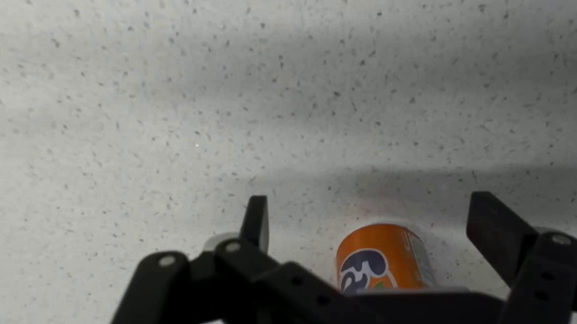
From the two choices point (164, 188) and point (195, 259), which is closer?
point (195, 259)

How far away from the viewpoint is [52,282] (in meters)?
0.265

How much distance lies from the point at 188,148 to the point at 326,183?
77 millimetres

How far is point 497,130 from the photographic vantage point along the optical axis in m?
0.183

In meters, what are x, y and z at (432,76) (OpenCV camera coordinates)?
(0.067, -0.040, 0.173)

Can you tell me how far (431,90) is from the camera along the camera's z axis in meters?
0.177

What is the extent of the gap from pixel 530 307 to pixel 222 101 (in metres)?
0.151

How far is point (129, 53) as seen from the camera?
0.180m

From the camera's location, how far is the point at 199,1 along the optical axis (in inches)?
6.55

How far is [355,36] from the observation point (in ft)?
0.551

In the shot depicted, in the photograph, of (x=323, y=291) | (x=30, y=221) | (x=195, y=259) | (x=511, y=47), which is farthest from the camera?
(x=30, y=221)

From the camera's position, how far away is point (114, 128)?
0.201 m

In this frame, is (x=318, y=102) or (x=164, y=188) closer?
(x=318, y=102)

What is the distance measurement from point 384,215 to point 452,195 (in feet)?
0.125

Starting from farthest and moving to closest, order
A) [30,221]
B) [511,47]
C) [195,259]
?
[30,221], [511,47], [195,259]

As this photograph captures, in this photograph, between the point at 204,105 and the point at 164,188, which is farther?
the point at 164,188

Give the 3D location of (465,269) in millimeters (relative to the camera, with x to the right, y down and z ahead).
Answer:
(110, 67, 229)

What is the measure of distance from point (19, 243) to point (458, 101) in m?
0.279

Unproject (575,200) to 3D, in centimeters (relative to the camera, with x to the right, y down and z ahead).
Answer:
(15.5, 2.1, 19.9)

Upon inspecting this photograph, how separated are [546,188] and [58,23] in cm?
25.6

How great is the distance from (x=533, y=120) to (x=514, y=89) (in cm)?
2.0

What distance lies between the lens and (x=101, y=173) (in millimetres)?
216

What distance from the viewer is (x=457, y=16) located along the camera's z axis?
0.526 ft
